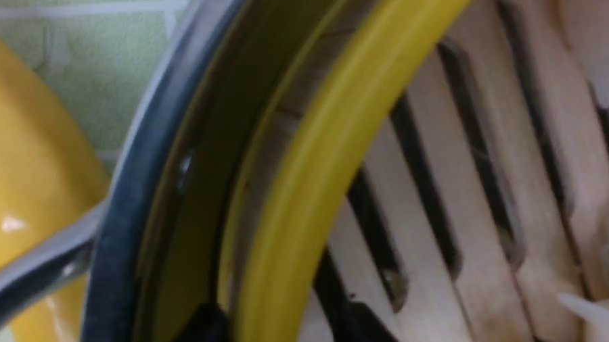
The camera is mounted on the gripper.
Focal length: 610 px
Range to pixel (x=357, y=97)? Use centimetres. Round it. Write numbers in words.
Eight centimetres.
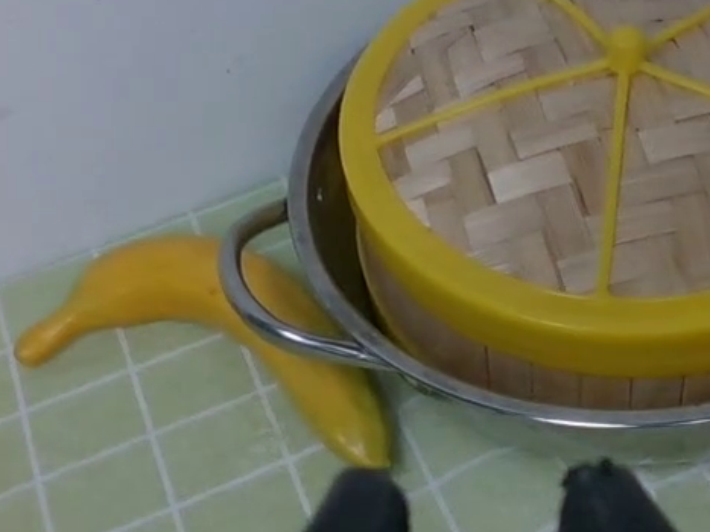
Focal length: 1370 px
Range to pixel (x=120, y=271)? Use centimetres. Round it. Write numbers in words.
Sixty centimetres.
